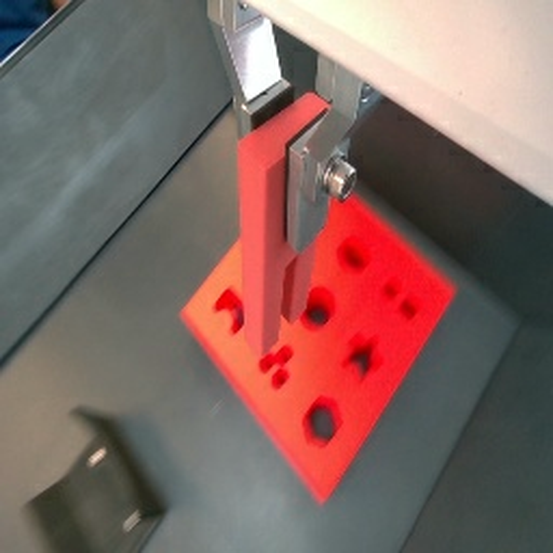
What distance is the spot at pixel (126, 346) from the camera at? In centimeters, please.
Depth: 46.5 centimeters.
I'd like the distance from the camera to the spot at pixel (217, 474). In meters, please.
Its depth is about 0.403 meters.
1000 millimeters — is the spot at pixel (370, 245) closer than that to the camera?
yes
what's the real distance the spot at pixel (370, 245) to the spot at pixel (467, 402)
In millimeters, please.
Straight line: 179 millimeters.
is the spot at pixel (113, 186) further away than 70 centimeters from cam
no
